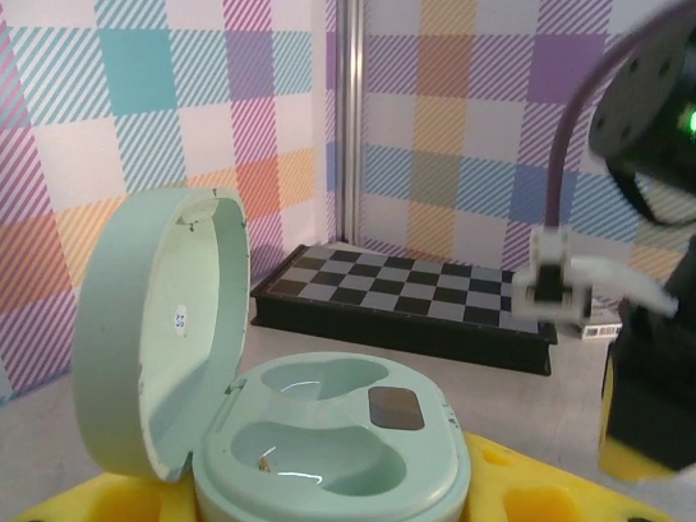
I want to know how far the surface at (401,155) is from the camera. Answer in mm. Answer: 871 millimeters.
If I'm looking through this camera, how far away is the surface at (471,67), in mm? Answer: 758 millimeters.
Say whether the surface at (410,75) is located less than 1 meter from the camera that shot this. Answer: Yep.
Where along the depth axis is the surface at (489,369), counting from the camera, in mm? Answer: 553 millimeters.
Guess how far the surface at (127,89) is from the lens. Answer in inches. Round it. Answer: 22 inches.
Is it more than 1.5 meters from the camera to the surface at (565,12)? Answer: Nope.
